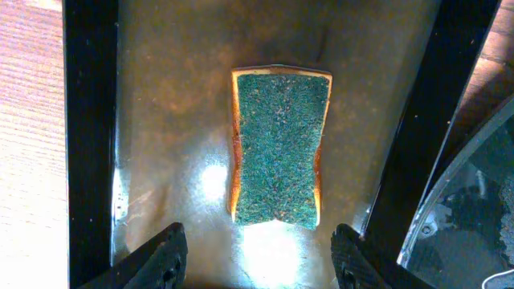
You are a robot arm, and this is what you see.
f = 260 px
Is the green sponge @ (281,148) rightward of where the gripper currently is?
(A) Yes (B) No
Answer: (A)
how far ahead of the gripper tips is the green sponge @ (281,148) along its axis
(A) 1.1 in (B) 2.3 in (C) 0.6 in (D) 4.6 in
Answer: (B)
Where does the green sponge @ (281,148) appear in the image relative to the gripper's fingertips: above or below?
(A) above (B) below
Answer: (A)
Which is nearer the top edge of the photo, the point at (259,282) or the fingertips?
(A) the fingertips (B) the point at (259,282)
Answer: (A)
